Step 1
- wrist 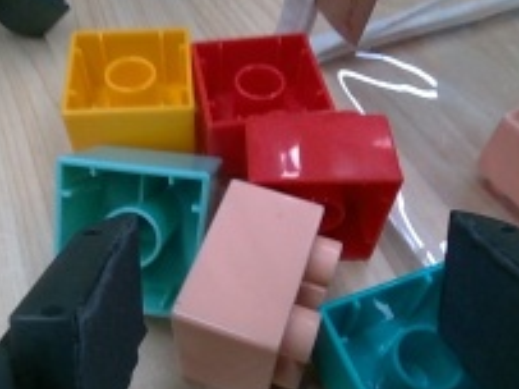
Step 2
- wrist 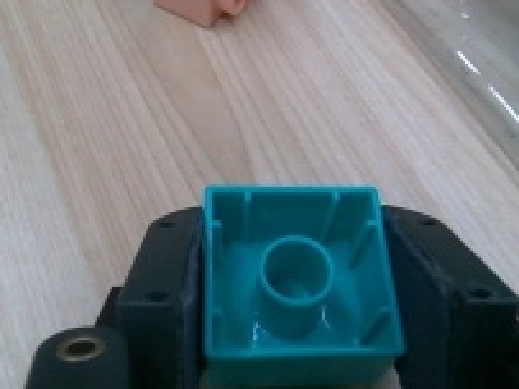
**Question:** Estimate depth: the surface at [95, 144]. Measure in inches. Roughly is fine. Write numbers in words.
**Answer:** five inches

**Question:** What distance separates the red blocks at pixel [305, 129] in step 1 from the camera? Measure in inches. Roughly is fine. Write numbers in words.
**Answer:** five inches

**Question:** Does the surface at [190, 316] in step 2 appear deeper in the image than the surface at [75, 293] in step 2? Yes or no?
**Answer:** no

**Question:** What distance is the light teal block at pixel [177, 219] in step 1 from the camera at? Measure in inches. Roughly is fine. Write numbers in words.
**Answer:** five inches

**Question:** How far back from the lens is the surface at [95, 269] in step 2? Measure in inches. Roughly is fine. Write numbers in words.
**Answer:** five inches

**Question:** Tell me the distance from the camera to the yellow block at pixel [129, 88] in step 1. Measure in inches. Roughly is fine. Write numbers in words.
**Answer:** six inches

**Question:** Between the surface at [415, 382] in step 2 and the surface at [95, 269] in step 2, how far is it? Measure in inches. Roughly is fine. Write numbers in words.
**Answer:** three inches

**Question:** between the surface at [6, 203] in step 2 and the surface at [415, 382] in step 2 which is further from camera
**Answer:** the surface at [6, 203] in step 2

